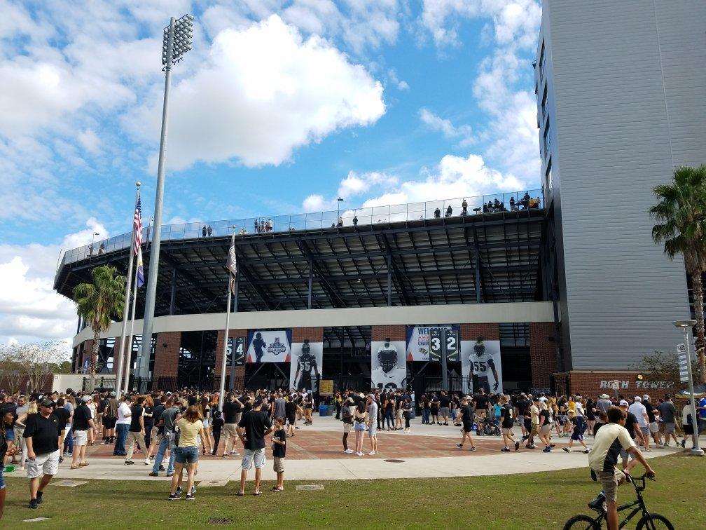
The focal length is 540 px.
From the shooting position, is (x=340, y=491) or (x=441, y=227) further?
(x=441, y=227)

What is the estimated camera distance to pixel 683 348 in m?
18.0

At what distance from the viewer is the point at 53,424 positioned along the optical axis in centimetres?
934

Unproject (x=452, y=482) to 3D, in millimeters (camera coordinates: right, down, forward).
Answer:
(2031, 4457, 11102)

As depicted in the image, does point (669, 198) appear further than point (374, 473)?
Yes

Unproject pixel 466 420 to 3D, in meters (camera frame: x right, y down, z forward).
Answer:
(3.47, 4.73, 16.52)

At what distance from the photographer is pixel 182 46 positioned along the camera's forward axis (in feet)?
101

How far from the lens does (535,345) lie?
36.6 meters

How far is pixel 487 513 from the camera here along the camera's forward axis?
27.5ft

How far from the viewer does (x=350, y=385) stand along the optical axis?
158 feet

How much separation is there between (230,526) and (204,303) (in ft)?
160

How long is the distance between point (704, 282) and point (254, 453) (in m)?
30.8

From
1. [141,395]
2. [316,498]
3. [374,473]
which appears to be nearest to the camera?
[316,498]

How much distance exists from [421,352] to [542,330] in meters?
8.29

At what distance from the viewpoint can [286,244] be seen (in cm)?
4378

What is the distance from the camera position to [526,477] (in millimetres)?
11930

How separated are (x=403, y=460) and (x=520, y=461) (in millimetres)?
3101

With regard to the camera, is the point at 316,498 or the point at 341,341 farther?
the point at 341,341

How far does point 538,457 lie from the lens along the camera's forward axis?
15.4 m

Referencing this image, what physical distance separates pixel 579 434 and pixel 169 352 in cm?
3554

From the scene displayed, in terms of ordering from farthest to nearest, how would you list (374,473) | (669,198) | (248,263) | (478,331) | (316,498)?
(248,263) → (478,331) → (669,198) → (374,473) → (316,498)

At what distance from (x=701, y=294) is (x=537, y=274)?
22.8m

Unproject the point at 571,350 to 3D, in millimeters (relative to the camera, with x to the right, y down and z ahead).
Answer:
(12026, 4691, 29859)
